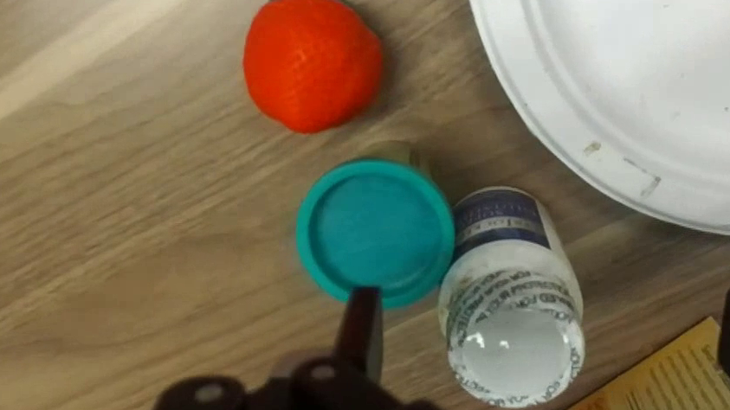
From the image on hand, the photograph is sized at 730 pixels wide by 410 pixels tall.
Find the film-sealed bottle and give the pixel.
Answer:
(513, 300)

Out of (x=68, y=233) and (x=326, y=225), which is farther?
(x=68, y=233)

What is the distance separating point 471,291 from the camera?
7.27 inches

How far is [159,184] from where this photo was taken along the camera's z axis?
26.8 centimetres

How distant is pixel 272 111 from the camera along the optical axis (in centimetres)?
20.6

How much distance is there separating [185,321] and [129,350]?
32mm

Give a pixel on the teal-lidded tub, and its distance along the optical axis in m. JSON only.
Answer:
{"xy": [375, 231], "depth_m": 0.207}

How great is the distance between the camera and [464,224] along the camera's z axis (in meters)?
0.221

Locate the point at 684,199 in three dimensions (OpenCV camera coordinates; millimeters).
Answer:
(115, -2, 219)

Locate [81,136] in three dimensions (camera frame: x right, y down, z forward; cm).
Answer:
(-11.0, -2.7, 26.5)

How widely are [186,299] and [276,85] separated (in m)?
0.124

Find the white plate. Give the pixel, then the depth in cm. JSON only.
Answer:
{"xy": [683, 62], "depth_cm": 22.1}

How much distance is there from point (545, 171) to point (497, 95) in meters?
0.036

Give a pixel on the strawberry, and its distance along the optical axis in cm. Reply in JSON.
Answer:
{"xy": [313, 62], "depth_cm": 19.9}

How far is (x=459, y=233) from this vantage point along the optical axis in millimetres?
219

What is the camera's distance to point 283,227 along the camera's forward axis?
26.7 centimetres

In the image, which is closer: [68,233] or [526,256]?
[526,256]

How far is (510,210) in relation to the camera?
0.718ft

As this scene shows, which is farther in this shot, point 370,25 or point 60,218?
point 60,218

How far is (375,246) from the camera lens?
0.209m
